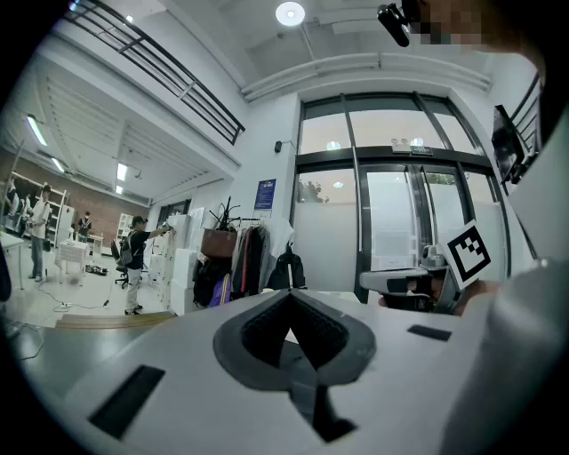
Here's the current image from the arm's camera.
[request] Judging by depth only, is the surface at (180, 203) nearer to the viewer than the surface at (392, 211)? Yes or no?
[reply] no
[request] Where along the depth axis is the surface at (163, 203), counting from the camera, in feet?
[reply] 12.4 feet
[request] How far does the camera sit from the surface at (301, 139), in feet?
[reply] 7.3 feet
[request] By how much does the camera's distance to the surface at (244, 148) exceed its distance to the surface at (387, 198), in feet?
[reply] 2.8 feet
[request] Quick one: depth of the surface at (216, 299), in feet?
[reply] 3.7 feet
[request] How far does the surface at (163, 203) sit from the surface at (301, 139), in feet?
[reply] 16.6 feet
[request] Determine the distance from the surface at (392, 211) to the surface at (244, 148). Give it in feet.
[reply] 8.7 feet
